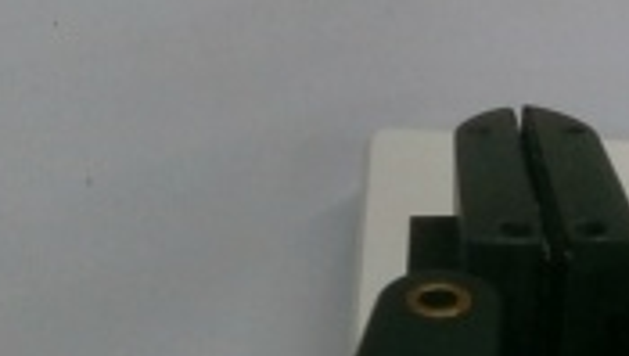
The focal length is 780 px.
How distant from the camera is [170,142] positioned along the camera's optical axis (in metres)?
0.190

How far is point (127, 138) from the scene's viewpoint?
0.191 metres

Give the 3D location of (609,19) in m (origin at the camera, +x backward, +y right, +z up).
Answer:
(-0.201, 0.080, 0.043)

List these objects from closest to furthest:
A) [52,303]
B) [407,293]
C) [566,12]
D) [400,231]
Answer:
[407,293]
[400,231]
[52,303]
[566,12]

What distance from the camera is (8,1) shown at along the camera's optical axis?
21.3 cm

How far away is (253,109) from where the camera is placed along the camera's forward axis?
0.633 ft

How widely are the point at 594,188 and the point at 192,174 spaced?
0.118 metres

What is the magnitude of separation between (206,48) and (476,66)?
6.9 centimetres

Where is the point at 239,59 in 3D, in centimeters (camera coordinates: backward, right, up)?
(-20.0, -1.8, 3.0)

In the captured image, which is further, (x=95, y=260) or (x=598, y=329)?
(x=95, y=260)

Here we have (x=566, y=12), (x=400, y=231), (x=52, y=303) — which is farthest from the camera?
(x=566, y=12)

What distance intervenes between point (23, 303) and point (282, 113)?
0.225ft

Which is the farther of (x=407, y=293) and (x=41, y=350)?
(x=41, y=350)

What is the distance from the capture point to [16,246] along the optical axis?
0.588ft

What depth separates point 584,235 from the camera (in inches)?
2.99

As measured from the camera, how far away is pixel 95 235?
0.588 ft

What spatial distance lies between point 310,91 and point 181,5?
0.145 ft

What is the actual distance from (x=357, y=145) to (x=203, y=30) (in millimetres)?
53

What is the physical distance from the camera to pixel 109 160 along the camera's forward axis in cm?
18.8

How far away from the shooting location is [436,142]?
0.157 meters

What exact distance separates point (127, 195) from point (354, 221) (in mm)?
51

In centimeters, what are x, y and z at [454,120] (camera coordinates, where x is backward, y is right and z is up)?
(-18.9, 3.5, 1.4)
